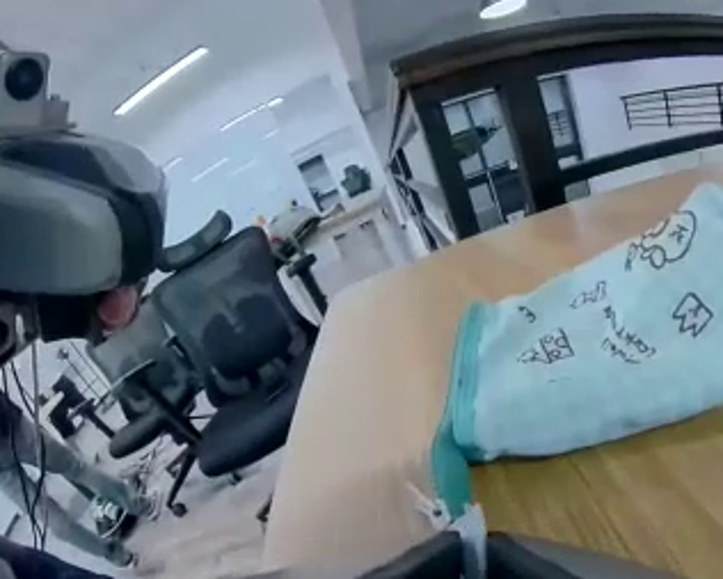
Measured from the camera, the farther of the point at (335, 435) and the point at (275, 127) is the point at (275, 127).
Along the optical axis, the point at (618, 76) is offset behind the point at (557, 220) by 393.7 centimeters.
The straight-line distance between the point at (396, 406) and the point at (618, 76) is 672.1 centimeters.
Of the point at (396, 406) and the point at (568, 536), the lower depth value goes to the point at (568, 536).
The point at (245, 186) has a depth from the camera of 452.8 centimeters.
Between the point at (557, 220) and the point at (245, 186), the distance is 464.6 centimeters.
